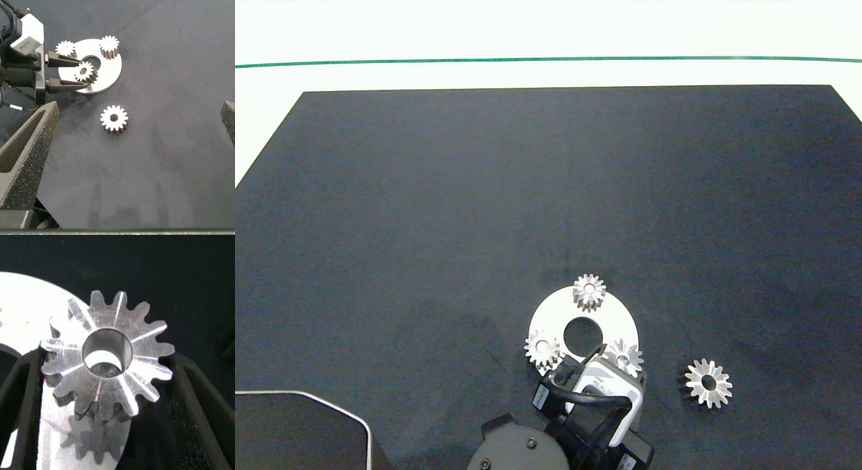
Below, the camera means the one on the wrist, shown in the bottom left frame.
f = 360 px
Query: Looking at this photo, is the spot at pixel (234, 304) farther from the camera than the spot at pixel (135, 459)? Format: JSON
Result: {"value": true}
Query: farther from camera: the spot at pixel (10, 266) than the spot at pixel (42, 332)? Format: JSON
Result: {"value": true}
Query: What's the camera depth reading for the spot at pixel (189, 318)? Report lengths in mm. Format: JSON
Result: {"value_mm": 192}
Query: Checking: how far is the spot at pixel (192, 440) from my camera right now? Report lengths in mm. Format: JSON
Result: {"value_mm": 94}
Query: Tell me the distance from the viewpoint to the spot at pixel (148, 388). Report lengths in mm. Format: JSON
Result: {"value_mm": 109}
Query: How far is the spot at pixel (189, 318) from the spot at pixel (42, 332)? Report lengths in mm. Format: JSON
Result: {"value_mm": 78}
